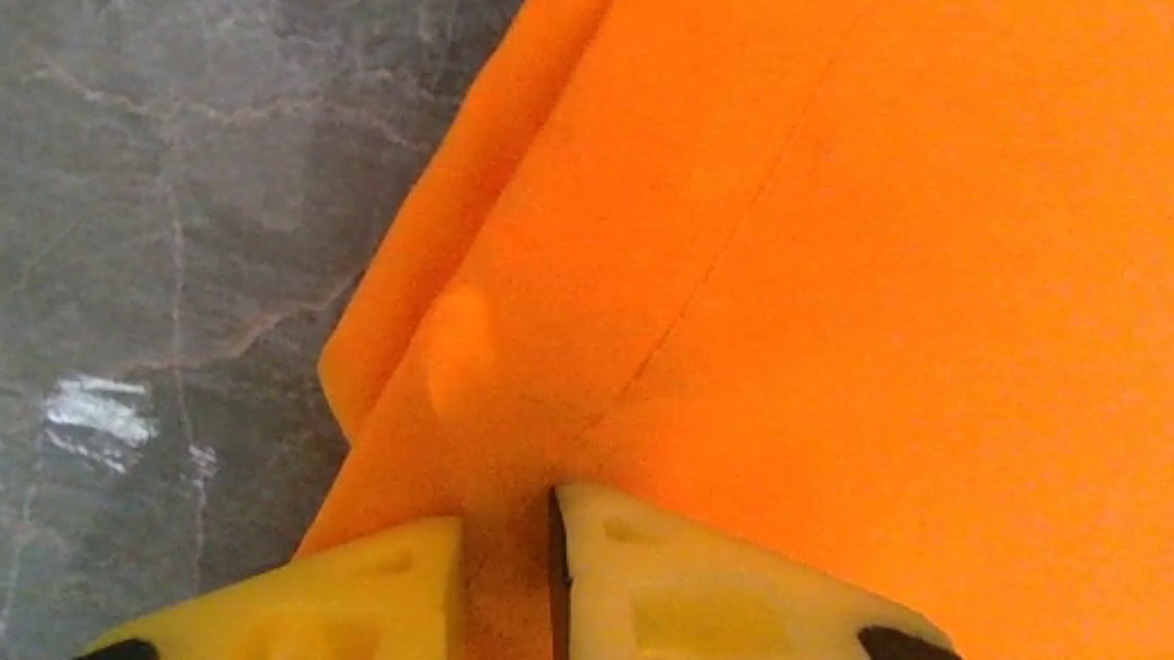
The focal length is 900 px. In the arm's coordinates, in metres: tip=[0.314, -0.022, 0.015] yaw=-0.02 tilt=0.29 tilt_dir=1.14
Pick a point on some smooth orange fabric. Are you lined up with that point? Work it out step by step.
Smooth orange fabric: at (843, 261)
Where the gripper would land: (507, 533)
Offset right in the picture ≈ 0.035 m
Offset up in the picture ≈ 0.028 m
Picture right, in the arm's axes = (cos(yaw), sin(yaw)) = (cos(-0.02), sin(-0.02)) = (1.000, -0.020)
Picture up, in the arm's axes = (-sin(yaw), cos(yaw)) = (0.020, 1.000)
Move = offset right × picture right + offset up × picture up = 0.035 × (1.000, -0.020) + 0.028 × (0.020, 1.000) = (0.036, 0.027) m
Goal = tip + move = (0.314, -0.022) + (0.036, 0.027) = (0.350, 0.005) m
Length of the move = √(0.036² + 0.027²) = 0.045 m
Lined up (within 0.02 m)? 0.045 ≥ 0.02, so no
